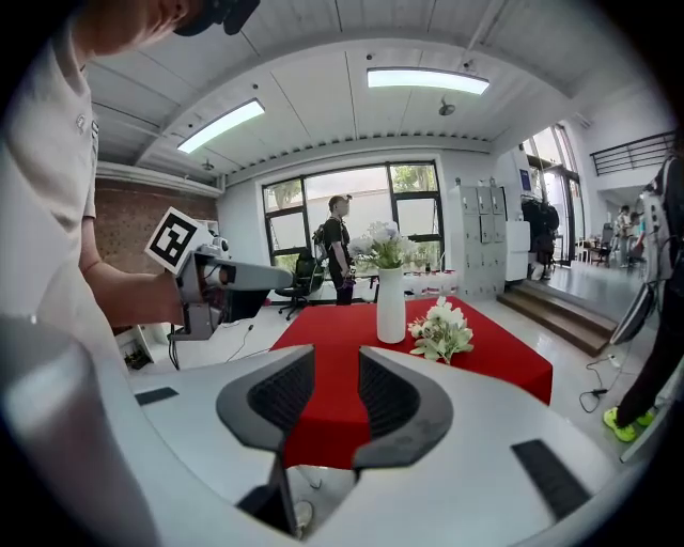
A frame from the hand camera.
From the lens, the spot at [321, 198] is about 3047 millimetres away.
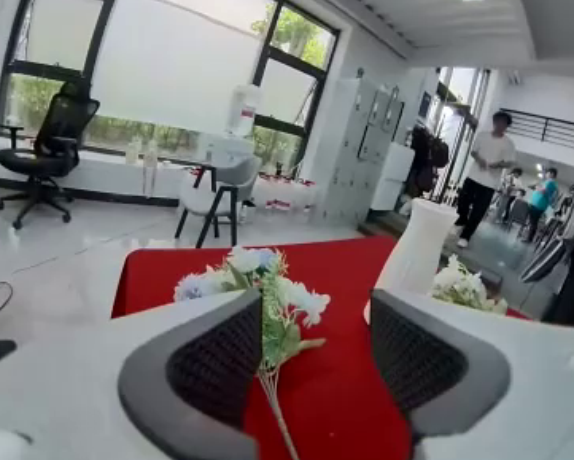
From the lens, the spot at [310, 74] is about 2683 millimetres away.
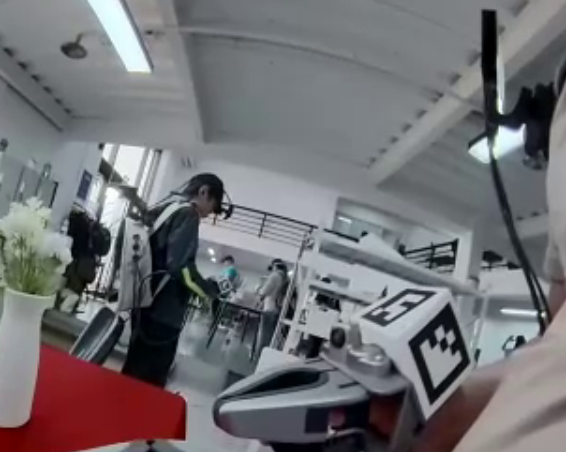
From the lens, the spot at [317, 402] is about 174 millimetres away.
